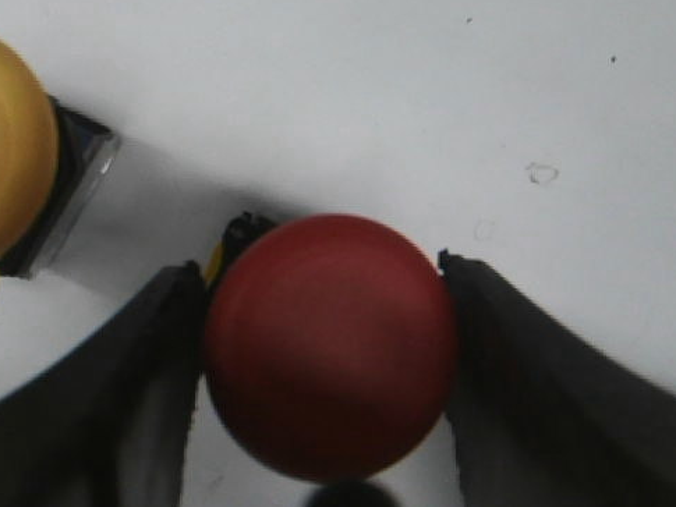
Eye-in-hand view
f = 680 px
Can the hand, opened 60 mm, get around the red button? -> yes
